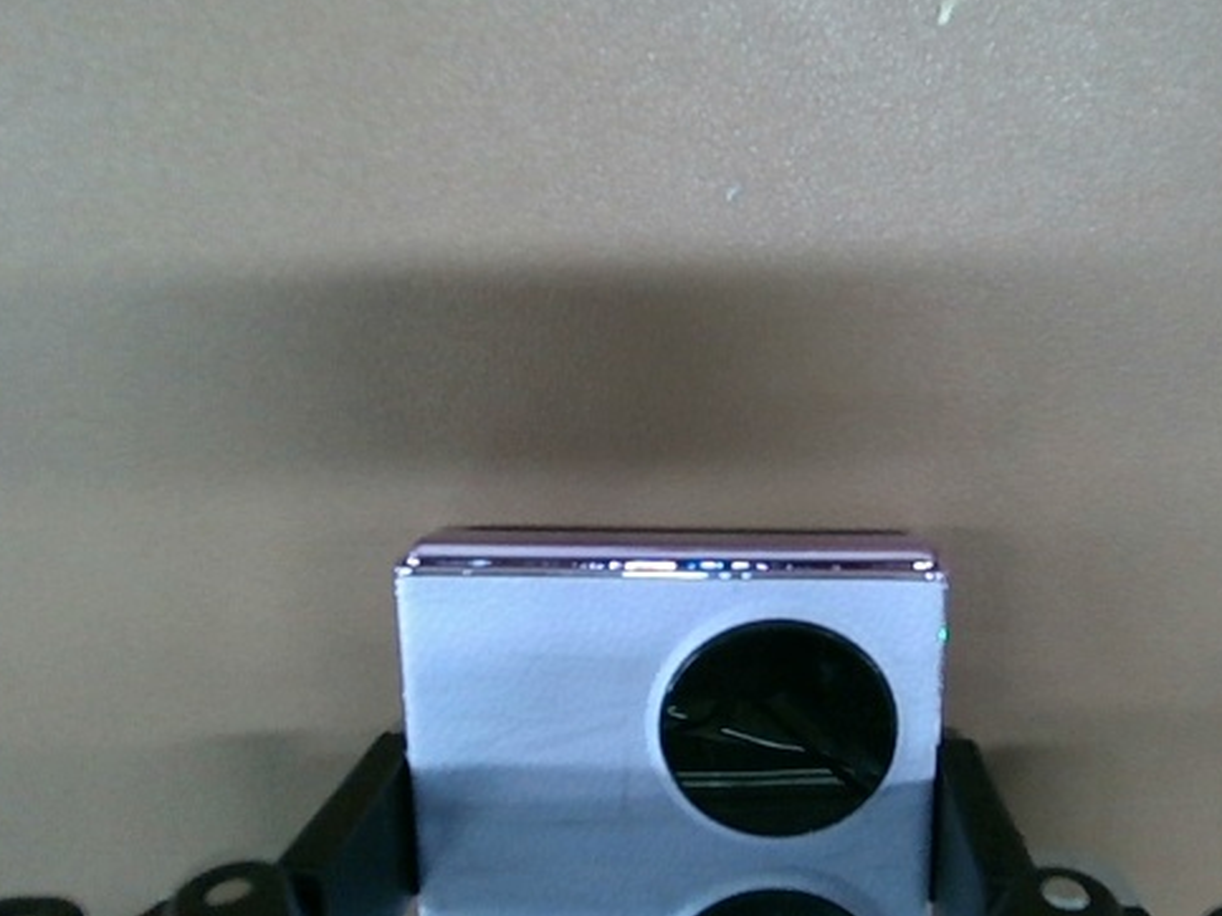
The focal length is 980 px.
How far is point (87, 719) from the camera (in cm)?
14.7
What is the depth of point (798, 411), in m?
0.138
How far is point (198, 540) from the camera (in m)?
0.141
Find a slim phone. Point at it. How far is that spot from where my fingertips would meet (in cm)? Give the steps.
Where the fingertips would meet: pixel (677, 771), depth ≈ 16.4 cm
Slim phone: pixel (671, 732), depth ≈ 12.9 cm
Ahead = object depth - fingertip depth = 12.9 - 16.4 = -3.5 cm
Right of the fingertips ≈ 0.1 cm
Down from the fingertips ≈ -1.8 cm
Distance = √(ahead² + right² + down²) = √((-3.5)² + 0.1² + (-1.8)²) = 3.9 cm
